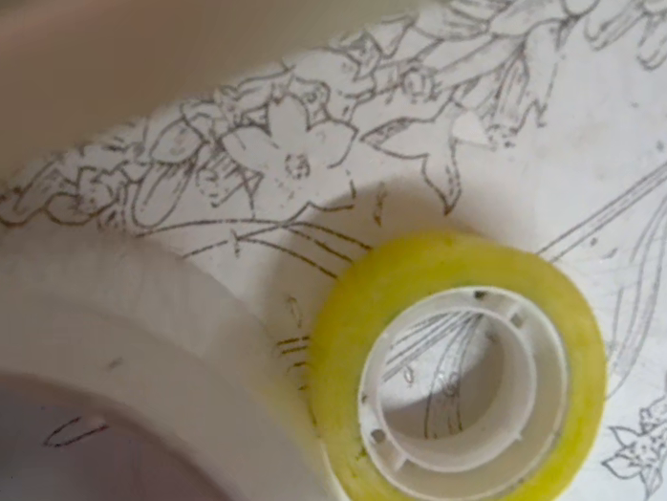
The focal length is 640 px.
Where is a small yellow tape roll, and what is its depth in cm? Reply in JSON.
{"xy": [419, 272], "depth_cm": 10.3}
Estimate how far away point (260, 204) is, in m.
0.113
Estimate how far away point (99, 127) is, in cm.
10.4
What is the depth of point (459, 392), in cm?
12.5
